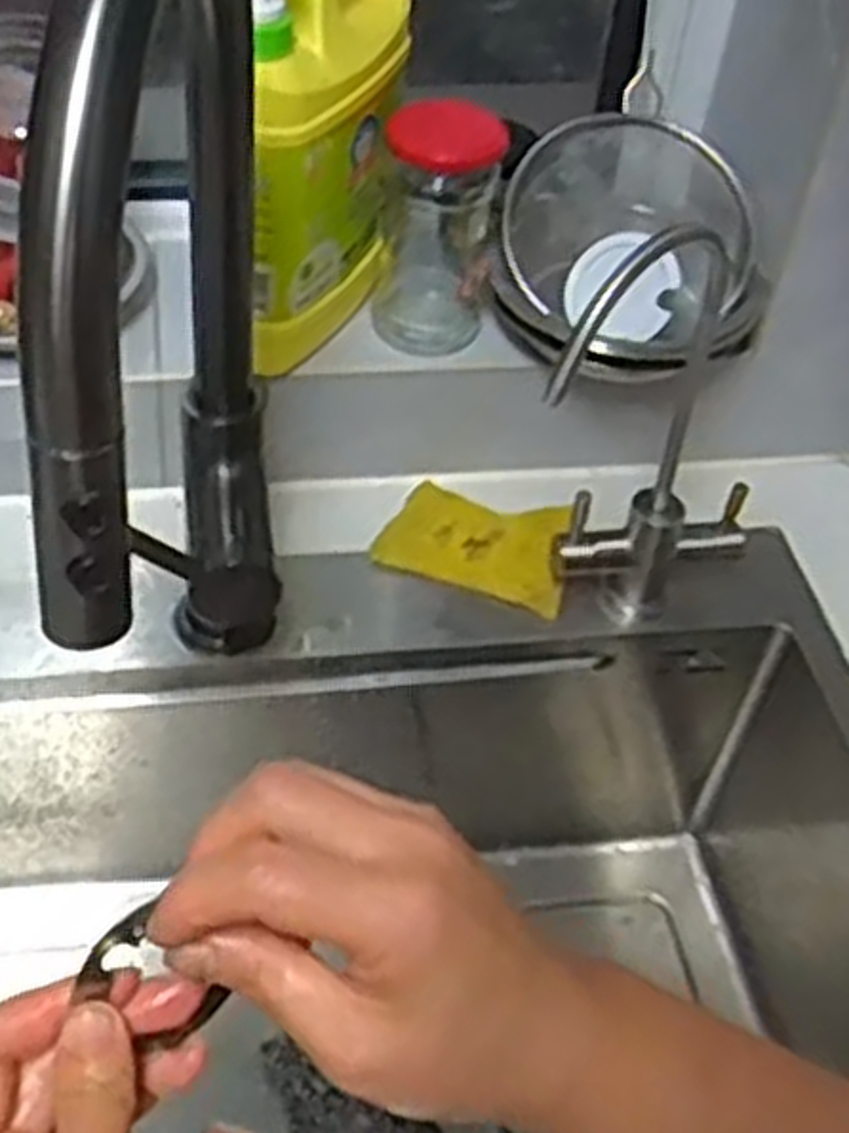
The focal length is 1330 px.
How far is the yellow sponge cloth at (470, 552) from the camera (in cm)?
77.9
